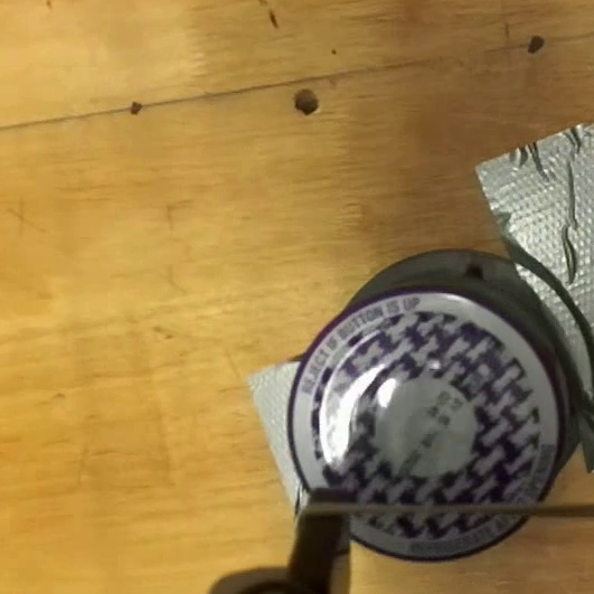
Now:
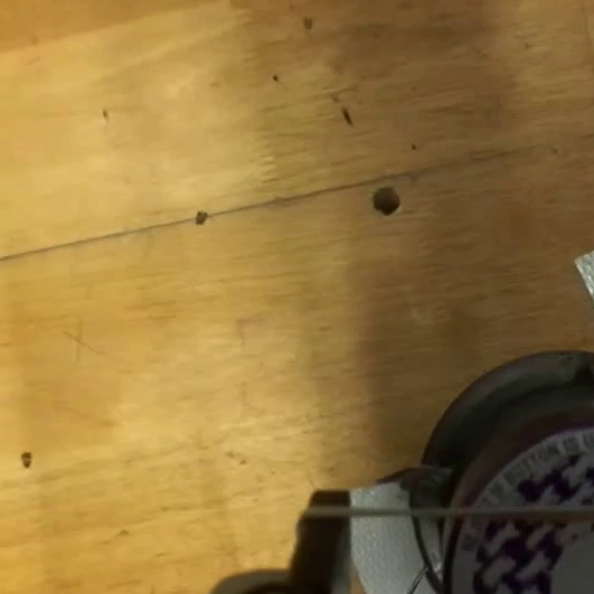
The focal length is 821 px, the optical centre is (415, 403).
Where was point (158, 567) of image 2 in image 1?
[89, 428]
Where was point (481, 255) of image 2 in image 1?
[390, 157]
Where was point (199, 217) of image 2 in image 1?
[134, 107]
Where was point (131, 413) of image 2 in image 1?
[68, 287]
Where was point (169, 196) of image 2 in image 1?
[106, 85]
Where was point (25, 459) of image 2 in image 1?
out of view
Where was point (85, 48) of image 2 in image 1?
out of view
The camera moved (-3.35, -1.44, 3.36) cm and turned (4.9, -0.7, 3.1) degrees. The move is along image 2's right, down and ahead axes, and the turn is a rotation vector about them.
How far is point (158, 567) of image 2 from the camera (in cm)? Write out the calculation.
In image 1: (89, 428)
Lens distortion: small
Without the rotation = (89, 428) rotated by (-4.9, 0.7, -3.1) degrees = (102, 516)
Parallax in x = 102 − 158 = -56 px
Pixels from centre = 102 − 415 = -313 px
Depth = (focal length × move right − pixels from centre × move ahead) / parallax = (821 × (-3.35) − (-313) × 3.36) / (-56) = (-2750.35 − (-1051.68)) / (-56) = -1698.67 / (-56) = 30.3 cm
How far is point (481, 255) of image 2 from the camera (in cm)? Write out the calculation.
In image 1: (390, 157)
Lens distortion: small
Without the rotation = (390, 157) rotated by (-4.9, 0.7, -3.1) degrees = (389, 233)
Parallax in x = 389 − 481 = -92 px
Pixels from centre = 389 − 415 = -26 px
Depth = (focal length × move right − pixels from centre × move ahead) / parallax = (821 × (-3.35) − (-26) × 3.36) / (-92) = (-2750.35 − (-87.36)) / (-92) = -2662.99 / (-92) = 28.9 cm
